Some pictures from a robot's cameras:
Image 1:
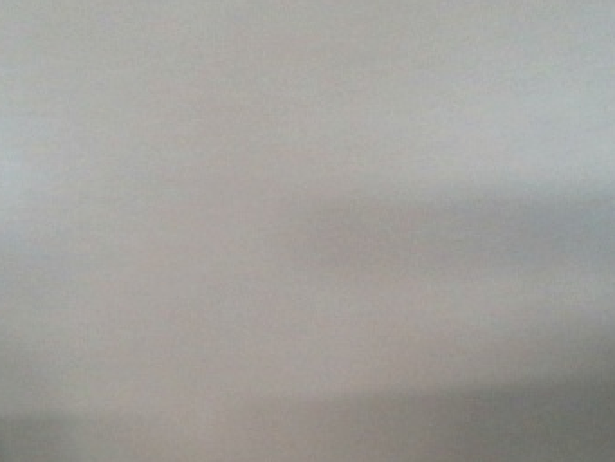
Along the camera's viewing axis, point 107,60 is 27.2 centimeters out.
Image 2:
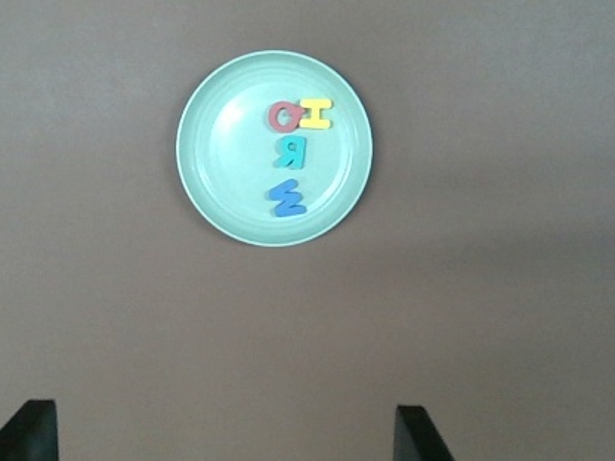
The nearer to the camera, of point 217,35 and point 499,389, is point 217,35.
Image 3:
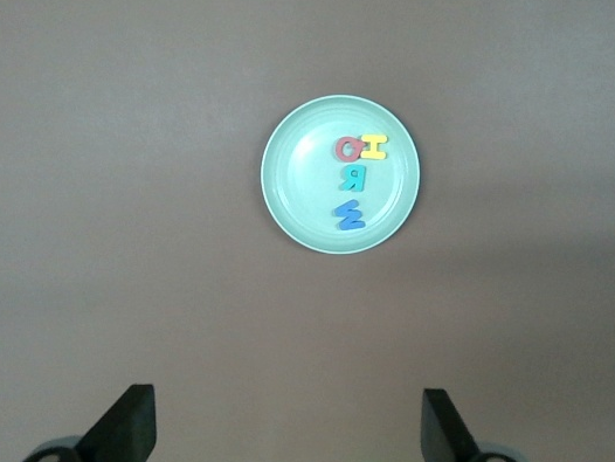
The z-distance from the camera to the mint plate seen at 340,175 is 58.9 centimeters.
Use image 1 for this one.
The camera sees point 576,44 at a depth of 28.7 centimeters.
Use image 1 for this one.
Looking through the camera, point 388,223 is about 28.5 centimeters away.
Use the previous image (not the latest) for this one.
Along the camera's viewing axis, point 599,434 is 69.5 centimeters out.
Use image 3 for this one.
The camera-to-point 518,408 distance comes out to 64.2 centimeters.
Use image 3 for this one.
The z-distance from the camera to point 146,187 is 61.3 centimeters.
